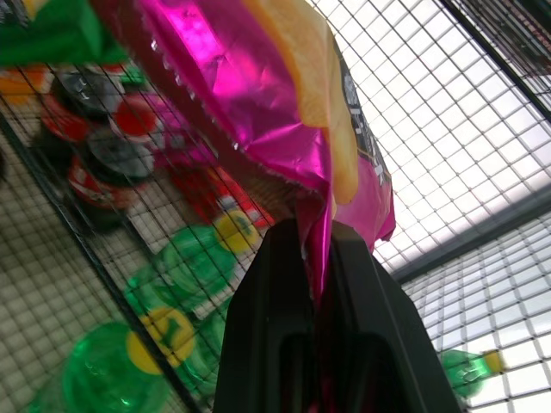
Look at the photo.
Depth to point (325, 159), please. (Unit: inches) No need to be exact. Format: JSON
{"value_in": 3}

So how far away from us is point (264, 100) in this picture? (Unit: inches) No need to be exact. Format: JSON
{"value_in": 3}

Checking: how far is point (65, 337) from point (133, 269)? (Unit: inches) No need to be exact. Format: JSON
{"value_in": 4}

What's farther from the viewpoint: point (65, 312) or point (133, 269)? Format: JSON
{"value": "point (133, 269)"}

